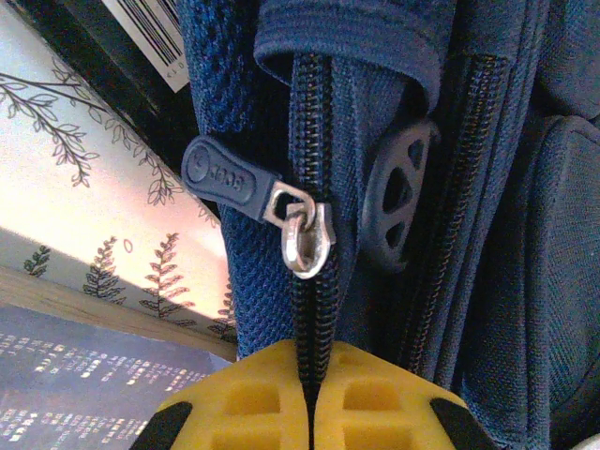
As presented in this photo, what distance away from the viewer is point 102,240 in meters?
0.11

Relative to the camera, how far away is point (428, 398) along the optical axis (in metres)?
0.06

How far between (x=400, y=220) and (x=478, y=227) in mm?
28

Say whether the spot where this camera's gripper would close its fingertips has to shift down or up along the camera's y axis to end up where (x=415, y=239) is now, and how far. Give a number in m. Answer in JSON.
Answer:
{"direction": "up", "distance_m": 0.031}

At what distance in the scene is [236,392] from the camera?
0.07 meters

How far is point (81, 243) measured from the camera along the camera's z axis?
0.361 feet

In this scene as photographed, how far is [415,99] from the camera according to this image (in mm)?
71

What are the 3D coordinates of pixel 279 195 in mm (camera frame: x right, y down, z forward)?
(-4, -6, 68)

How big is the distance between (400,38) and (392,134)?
0.02 metres

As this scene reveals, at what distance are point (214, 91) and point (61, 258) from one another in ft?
0.25

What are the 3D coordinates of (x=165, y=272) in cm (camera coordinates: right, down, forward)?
(-5.0, 1.7, 13.1)

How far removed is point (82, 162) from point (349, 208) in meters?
0.08

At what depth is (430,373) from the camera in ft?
0.31

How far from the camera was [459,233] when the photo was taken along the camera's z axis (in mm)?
87

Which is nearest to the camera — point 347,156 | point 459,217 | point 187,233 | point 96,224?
point 347,156

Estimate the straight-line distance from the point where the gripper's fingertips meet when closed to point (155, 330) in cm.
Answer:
6.6

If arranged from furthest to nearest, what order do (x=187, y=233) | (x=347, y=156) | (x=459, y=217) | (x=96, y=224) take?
(x=187, y=233)
(x=96, y=224)
(x=459, y=217)
(x=347, y=156)

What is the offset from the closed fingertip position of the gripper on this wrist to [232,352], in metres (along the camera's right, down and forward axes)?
(-0.033, 0.022, 0.067)

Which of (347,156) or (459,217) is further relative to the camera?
(459,217)

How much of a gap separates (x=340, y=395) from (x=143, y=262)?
3.42 inches

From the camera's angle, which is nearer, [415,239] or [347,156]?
[347,156]

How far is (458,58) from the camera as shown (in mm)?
80

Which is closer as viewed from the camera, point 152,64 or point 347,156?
point 347,156

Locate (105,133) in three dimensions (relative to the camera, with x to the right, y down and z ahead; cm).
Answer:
(-5.6, -2.6, 10.2)

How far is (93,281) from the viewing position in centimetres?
11.7

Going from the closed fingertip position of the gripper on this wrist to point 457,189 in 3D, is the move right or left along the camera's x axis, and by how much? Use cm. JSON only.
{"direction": "right", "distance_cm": 3.4}

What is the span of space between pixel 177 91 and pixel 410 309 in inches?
3.30
